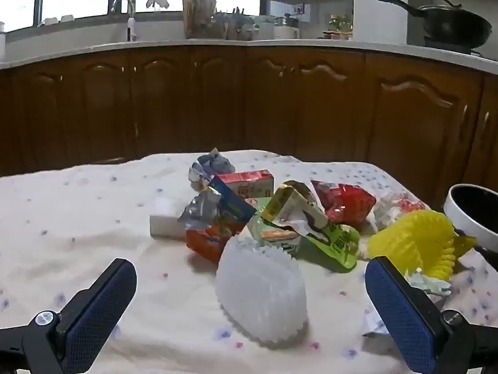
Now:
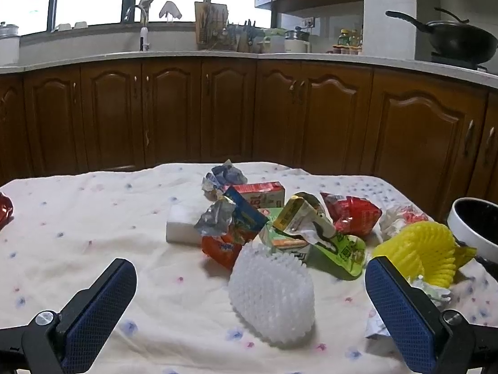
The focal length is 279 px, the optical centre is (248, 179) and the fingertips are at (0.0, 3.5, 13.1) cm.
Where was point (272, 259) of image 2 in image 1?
[260, 253]
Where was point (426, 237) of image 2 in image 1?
[424, 227]
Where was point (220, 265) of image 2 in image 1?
[206, 260]
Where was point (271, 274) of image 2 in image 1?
[259, 269]
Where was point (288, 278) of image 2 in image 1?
[277, 274]
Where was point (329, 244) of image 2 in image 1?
[321, 235]
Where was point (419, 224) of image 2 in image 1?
[416, 214]
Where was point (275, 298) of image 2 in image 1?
[263, 296]
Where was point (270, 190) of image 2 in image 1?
[258, 178]
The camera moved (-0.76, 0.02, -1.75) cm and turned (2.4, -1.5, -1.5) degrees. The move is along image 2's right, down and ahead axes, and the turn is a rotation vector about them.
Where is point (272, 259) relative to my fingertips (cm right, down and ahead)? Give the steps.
Match in image 1: (260, 253)
Lens distortion: small
With the camera's turn undone = (260, 253) rotated by (-2.4, 1.5, 1.5) degrees = (265, 266)
Disparity in x = 265 - 272 = -7 px, too small to triangulate
Depth ≈ 23.3 cm
Right of the camera = (x - centre x) * depth / focal length = (272 - 248) * 23.3 / 279 = 2.0 cm
Down from the camera = (y - centre y) * depth / focal length = (259 - 179) * 23.3 / 279 = 6.7 cm
Offset = (right, down, depth) - fingertips = (2.0, 6.7, 23.3) - (0.0, 3.5, 13.1) = (2.0, 3.2, 10.2) cm
Between the fingers? no
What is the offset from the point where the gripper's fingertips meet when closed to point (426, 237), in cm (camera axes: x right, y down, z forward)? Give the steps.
Match in image 1: (424, 227)
Lens distortion: too large to triangulate
Depth ≈ 23.4 cm
Right of the camera ≈ 17.8 cm
Down from the camera ≈ 5.8 cm
Offset = (right, down, depth) - fingertips = (17.8, 5.8, 23.4) - (0.0, 3.5, 13.1) = (17.8, 2.3, 10.3) cm
Between the fingers? no
